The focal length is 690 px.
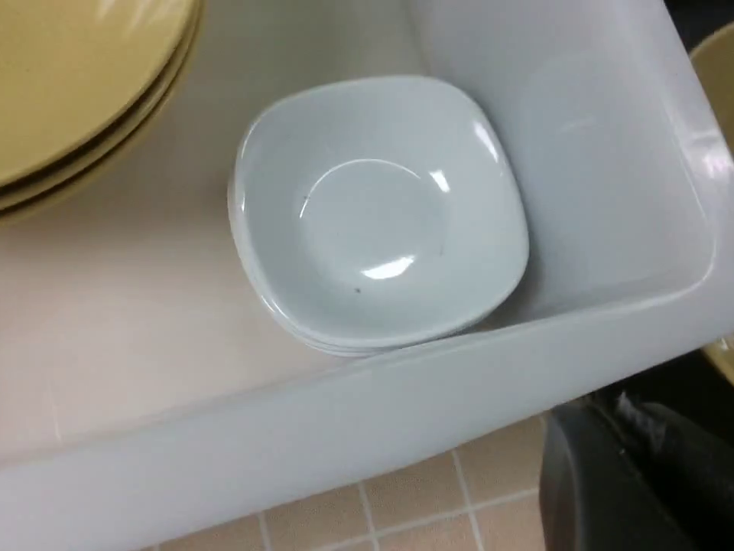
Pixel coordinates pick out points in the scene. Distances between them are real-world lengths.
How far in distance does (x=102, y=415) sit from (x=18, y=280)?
7.7 cm

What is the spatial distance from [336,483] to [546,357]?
70 mm

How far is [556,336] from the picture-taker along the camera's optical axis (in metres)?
0.20

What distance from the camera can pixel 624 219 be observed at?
0.26 meters

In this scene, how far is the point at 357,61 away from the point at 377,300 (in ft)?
0.49

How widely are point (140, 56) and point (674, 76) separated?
0.19 metres

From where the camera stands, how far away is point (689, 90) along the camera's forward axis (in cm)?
23.4

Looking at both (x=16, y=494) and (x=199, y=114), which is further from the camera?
(x=199, y=114)

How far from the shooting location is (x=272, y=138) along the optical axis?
305 millimetres

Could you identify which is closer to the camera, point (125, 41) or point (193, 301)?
point (125, 41)

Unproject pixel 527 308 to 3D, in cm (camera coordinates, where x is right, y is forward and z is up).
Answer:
(7.4, 31.9, -1.5)

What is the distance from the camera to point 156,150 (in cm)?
35.4

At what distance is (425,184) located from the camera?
0.33 metres

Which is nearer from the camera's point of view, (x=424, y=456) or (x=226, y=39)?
(x=424, y=456)

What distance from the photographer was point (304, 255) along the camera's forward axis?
31.2cm

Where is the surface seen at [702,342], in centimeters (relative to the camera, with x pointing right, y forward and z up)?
(10.2, 21.4, -2.0)

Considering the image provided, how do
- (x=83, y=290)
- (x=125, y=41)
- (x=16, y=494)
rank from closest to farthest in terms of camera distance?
(x=16, y=494)
(x=125, y=41)
(x=83, y=290)

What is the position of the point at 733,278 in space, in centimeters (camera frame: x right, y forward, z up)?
(11.2, 21.5, -0.1)

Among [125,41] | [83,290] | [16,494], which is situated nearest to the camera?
[16,494]

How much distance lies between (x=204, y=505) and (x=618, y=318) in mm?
129

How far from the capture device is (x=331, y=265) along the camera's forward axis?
1.030 feet

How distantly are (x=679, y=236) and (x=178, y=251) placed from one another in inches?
8.84

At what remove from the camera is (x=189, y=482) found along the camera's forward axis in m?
0.18
